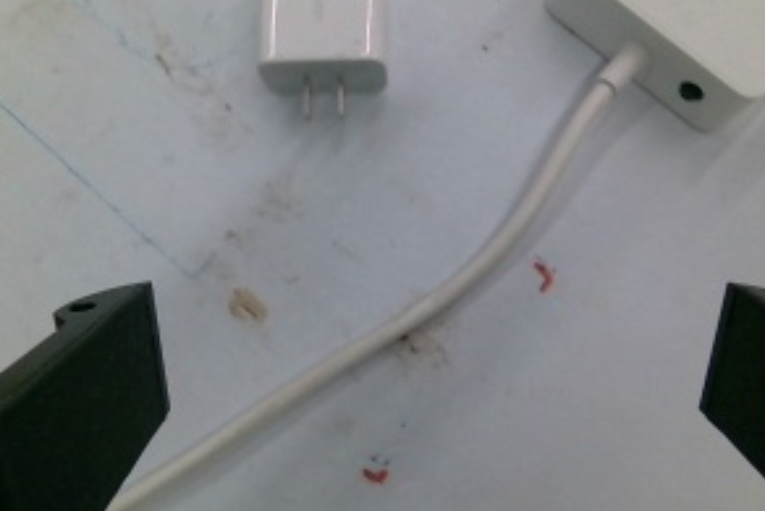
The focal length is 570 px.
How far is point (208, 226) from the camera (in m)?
0.222
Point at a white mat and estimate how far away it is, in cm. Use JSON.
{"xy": [24, 166], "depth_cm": 22.8}
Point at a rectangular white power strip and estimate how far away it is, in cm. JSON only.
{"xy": [703, 40], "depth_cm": 19.2}
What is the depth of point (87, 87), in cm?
23.0
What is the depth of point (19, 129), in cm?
23.0
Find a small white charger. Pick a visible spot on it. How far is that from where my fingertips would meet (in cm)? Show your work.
Where the fingertips would meet: at (431, 334), depth ≈ 11.4 cm
Small white charger: at (328, 35), depth ≈ 20.0 cm
Ahead = object depth − fingertip depth = 20.0 − 11.4 = 8.6 cm
Right of the fingertips ≈ -2.9 cm
Down from the fingertips ≈ -9.9 cm
Distance = √(ahead² + right² + down²) = √(8.6² + (-2.9)² + (-9.9)²) = 13.4 cm
